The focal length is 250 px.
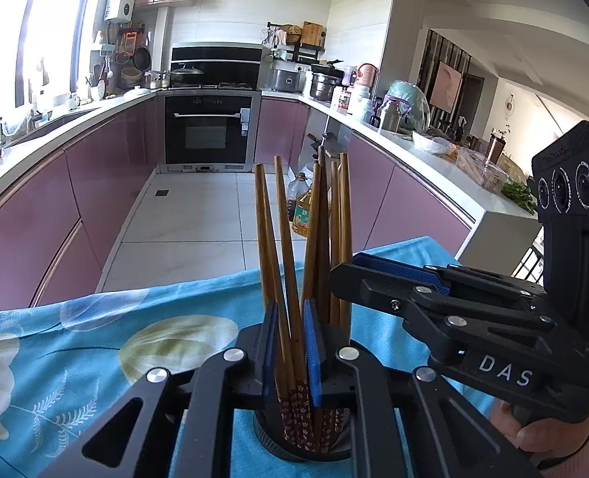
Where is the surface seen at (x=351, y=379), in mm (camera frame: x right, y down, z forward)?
(18, 44, 69)

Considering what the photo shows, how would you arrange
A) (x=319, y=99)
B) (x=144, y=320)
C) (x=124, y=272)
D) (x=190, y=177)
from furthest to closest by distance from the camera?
1. (x=190, y=177)
2. (x=319, y=99)
3. (x=124, y=272)
4. (x=144, y=320)

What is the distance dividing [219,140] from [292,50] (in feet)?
4.087

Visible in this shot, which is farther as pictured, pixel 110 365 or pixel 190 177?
pixel 190 177

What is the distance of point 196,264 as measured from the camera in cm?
130.5

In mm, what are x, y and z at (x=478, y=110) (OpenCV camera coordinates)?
(3160, -2211, 3037)

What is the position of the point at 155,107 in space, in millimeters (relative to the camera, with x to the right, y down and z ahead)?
(-1173, -1128, 1686)

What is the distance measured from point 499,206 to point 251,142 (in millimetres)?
2016

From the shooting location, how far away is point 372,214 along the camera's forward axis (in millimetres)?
1057

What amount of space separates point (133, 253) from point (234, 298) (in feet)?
4.290

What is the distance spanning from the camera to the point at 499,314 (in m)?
0.069

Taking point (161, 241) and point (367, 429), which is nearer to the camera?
point (367, 429)

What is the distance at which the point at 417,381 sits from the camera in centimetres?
6.1

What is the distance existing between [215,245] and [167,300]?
125.4 cm

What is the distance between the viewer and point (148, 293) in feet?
0.833

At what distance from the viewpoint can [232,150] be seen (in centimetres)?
215.1

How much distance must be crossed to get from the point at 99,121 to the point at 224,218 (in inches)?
41.44

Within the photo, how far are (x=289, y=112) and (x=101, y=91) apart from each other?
166.4 centimetres

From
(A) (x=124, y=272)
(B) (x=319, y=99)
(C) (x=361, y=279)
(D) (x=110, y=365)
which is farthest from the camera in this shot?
(B) (x=319, y=99)

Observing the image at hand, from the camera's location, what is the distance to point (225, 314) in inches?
10.61

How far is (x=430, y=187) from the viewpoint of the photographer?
700 mm

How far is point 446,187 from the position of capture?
620 millimetres

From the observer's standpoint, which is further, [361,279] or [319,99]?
[319,99]
